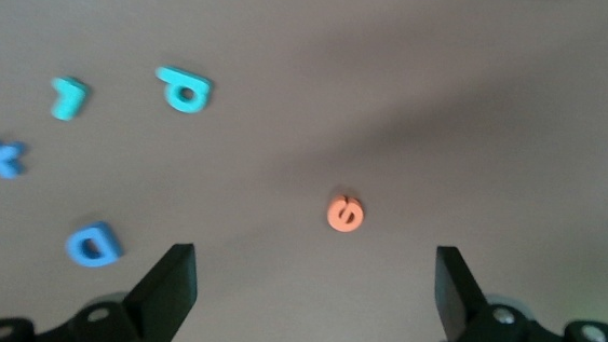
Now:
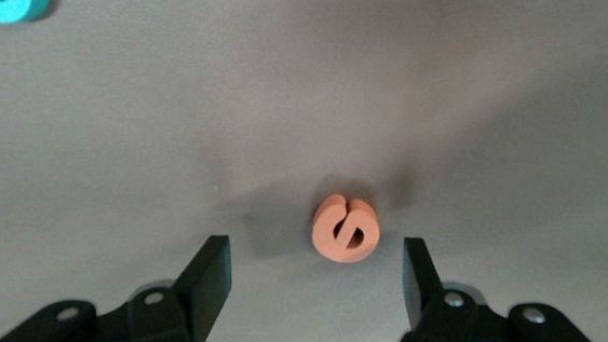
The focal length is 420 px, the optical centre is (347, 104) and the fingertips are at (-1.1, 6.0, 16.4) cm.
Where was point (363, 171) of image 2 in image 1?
[356, 181]
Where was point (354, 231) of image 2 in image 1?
[350, 214]
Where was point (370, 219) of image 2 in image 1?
[358, 207]
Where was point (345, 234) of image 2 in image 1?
[345, 216]
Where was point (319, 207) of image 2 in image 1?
[331, 202]
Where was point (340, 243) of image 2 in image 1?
[342, 220]
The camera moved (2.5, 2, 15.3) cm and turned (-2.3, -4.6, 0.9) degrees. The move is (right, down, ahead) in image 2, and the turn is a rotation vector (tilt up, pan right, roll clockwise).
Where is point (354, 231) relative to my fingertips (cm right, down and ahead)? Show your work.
Same point in image 1: (350, 214)
Lens distortion: small
Corrected for the turn = (350, 214) rotated by (2.3, 4.6, -0.9) degrees = (385, 196)
Disparity in y = 196 − 231 = -35 px
Pixels from centre = 196 − 104 = 92 px
Depth = (focal length × move down − pixels from centre × move ahead) ÷ disparity = (420 × 2 − 92 × 15.3) ÷ (-35) = (840 − 1407.6) ÷ (-35) = -567.6 ÷ (-35) = 16.2 cm
Right of the camera = (x − centre x) × depth ÷ focal length = (354 − 347) × 16.2 ÷ 420 = 0.3 cm
Down from the camera = (y − centre y) × depth ÷ focal length = (231 − 104) × 16.2 ÷ 420 = 4.9 cm
Offset = (right, down, depth) − fingertips = (0.3, 4.9, 16.2) − (-1.1, 6.0, 16.4) = (1.4, -1.1, -0.2) cm
Would closing now pinch that exact spot? yes
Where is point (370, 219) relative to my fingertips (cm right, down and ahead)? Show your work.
Same point in image 1: (358, 207)
Lens distortion: small
Corrected for the turn = (358, 207) rotated by (2.3, 4.6, -0.9) degrees = (393, 189)
Disparity in y = 189 − 219 = -30 px
Pixels from centre = 189 − 104 = 85 px
Depth = (focal length × move down − pixels from centre × move ahead) ÷ disparity = (420 × 2 − 85 × 15.3) ÷ (-30) = (840 − 1300.5) ÷ (-30) = -460.5 ÷ (-30) = 15.3 cm
Right of the camera = (x − centre x) × depth ÷ focal length = (370 − 347) × 15.3 ÷ 420 = 0.8 cm
Down from the camera = (y − centre y) × depth ÷ focal length = (219 − 104) × 15.3 ÷ 420 = 4.2 cm
Offset = (right, down, depth) − fingertips = (0.8, 4.2, 15.3) − (-1.1, 6.0, 16.4) = (1.9, -1.8, -1.1) cm
Would closing now pinch that exact spot? no
